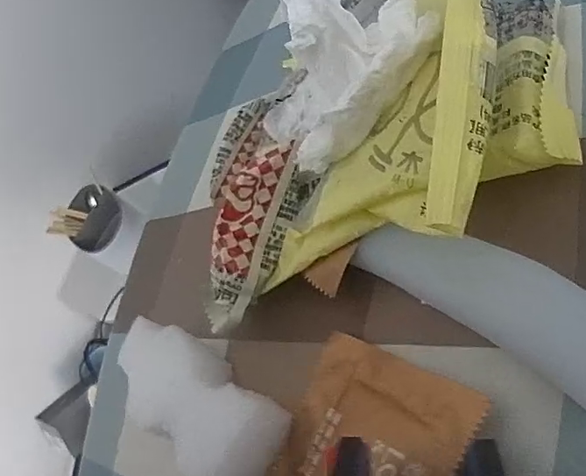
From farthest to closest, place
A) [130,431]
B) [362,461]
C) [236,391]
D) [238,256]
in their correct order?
[130,431], [238,256], [236,391], [362,461]

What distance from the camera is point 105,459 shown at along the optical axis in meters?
0.23

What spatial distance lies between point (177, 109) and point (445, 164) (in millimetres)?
1175

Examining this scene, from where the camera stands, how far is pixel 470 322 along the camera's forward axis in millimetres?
128

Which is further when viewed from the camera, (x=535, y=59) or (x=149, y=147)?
(x=149, y=147)

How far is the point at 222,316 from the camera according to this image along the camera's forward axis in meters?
0.18

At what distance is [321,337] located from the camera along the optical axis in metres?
0.17

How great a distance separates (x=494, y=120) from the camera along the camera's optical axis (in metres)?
0.14

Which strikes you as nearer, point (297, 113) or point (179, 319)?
point (297, 113)

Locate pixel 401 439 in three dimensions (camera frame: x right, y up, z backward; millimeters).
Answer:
(25, -48, -122)

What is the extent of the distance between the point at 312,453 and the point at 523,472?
59 millimetres

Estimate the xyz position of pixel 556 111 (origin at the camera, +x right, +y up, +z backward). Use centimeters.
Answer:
(7.2, 3.8, -13.8)

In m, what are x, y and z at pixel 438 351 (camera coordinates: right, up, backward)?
(0.039, -0.030, -0.138)

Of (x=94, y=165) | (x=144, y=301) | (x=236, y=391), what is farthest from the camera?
(x=94, y=165)

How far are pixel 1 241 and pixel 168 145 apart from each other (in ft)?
1.42

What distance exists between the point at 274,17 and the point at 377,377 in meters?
0.26

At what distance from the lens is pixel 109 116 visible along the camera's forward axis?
1.09 m

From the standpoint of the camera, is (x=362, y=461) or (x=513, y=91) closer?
(x=362, y=461)

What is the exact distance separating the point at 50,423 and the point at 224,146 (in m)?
0.78

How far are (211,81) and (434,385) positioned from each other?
263 mm

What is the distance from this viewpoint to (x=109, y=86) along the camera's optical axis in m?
1.09

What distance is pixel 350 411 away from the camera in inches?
5.39

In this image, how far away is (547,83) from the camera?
14.3 centimetres
